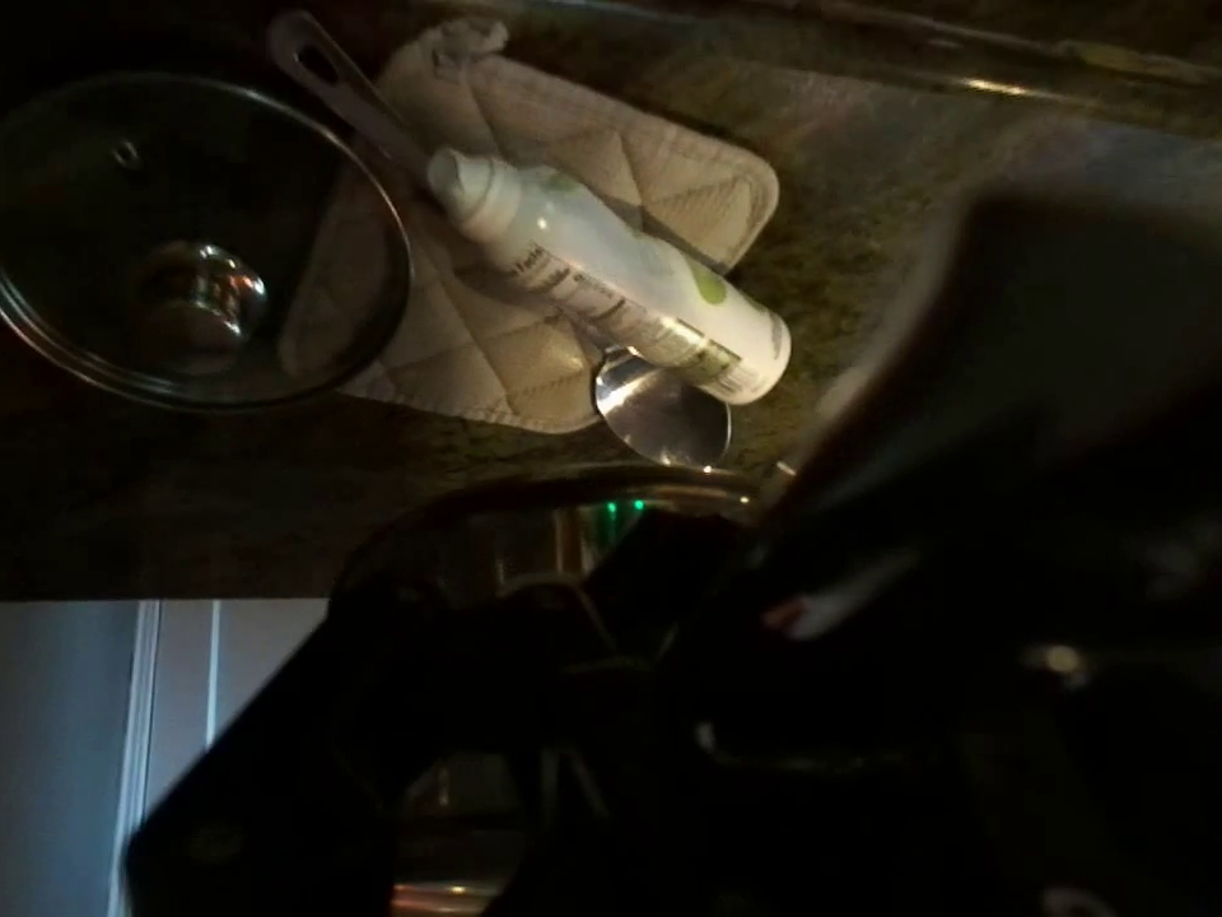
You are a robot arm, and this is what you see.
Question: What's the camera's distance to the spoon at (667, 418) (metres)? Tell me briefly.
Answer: I'd estimate 0.54 m.

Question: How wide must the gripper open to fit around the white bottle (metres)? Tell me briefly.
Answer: Something like 0.05 m.

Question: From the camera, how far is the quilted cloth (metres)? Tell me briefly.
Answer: I'd estimate 0.49 m.

